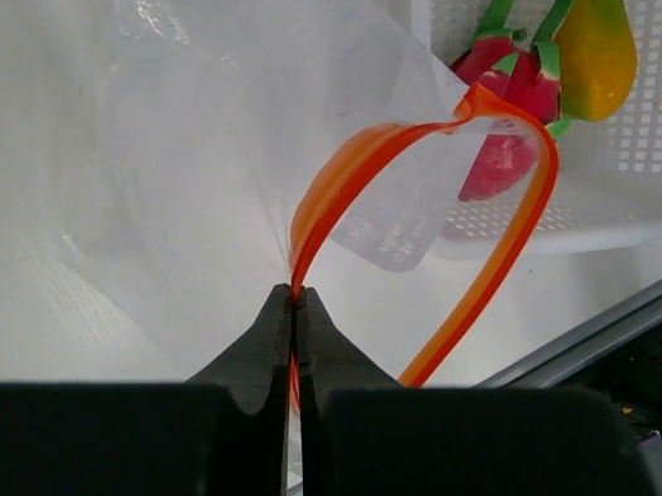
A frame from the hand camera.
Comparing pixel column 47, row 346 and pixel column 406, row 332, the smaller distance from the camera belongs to pixel column 47, row 346.
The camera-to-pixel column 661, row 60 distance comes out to 16.6 inches.
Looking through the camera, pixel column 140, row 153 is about 14.3 inches away.
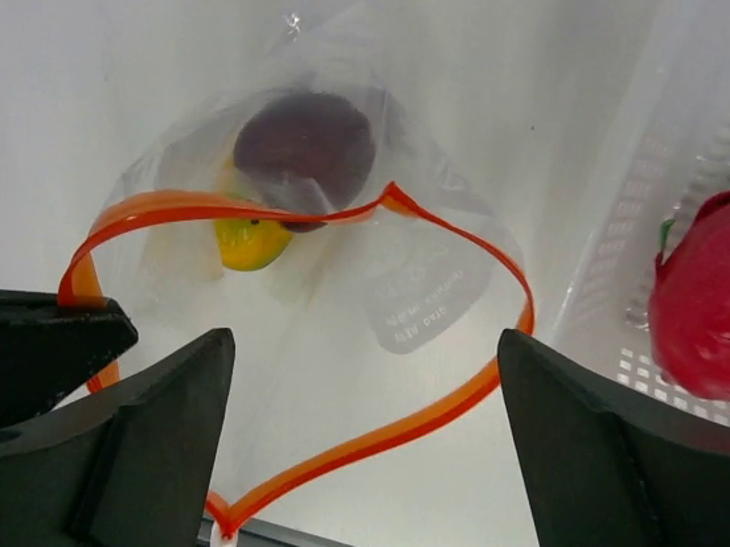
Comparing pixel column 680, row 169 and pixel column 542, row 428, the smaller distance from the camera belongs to pixel column 542, row 428.
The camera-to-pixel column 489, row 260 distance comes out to 14.1 inches.
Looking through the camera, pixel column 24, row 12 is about 19.8 inches away.
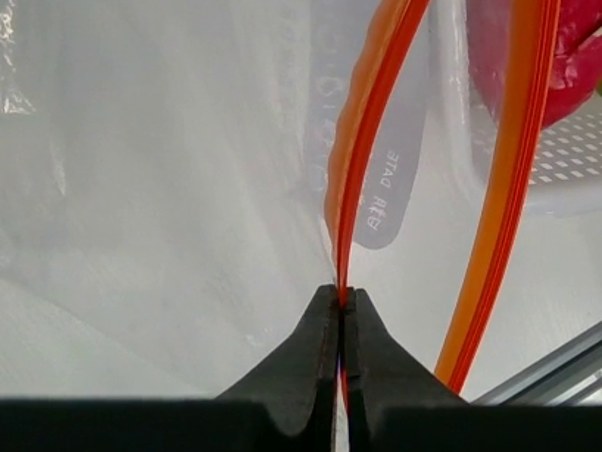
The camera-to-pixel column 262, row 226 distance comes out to 14.6 inches.
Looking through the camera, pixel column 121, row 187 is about 13.6 inches away.
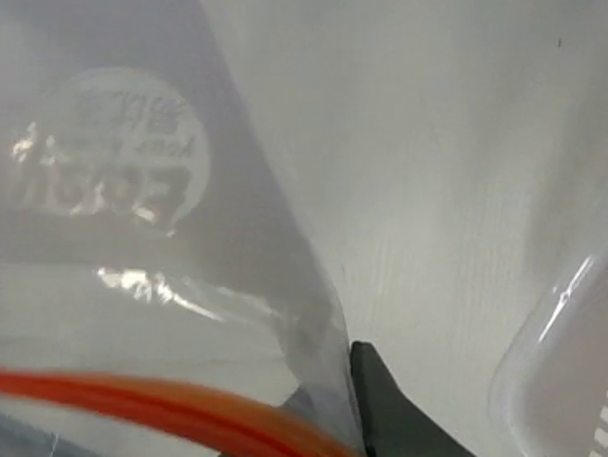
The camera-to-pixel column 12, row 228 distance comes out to 18.5 inches.
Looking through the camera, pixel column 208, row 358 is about 16.5 inches away.
